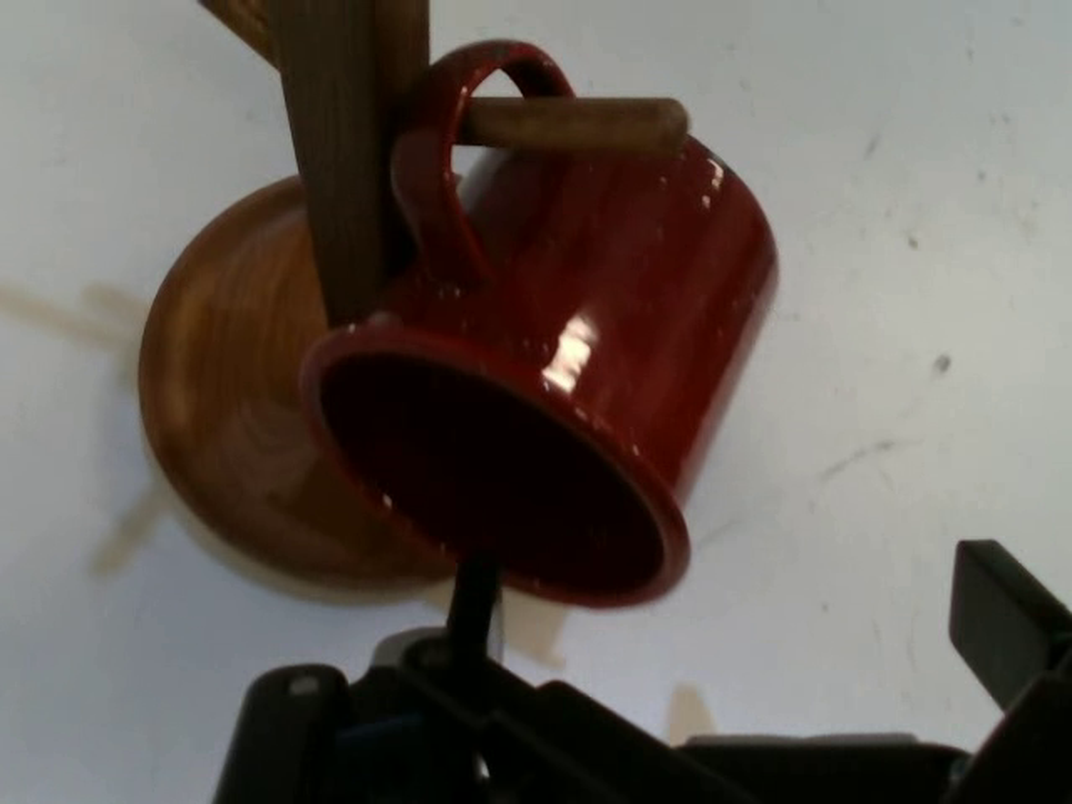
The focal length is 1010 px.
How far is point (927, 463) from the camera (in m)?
0.347
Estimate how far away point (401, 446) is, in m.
0.273
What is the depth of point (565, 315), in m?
0.210
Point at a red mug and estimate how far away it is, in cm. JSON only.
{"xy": [526, 397], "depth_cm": 20.2}
